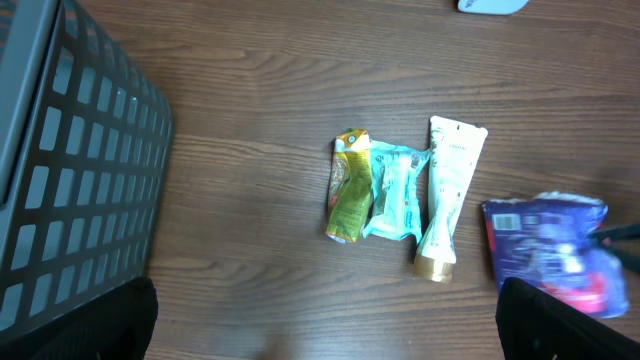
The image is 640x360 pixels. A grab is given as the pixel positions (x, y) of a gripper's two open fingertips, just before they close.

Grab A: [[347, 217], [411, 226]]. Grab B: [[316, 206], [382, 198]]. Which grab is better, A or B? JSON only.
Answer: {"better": "B", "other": "finger_hits_object"}

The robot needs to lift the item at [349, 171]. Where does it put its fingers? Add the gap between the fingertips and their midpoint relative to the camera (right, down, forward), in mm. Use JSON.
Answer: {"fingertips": [[320, 188], [385, 183]], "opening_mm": 81, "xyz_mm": [39, 6, 401]}

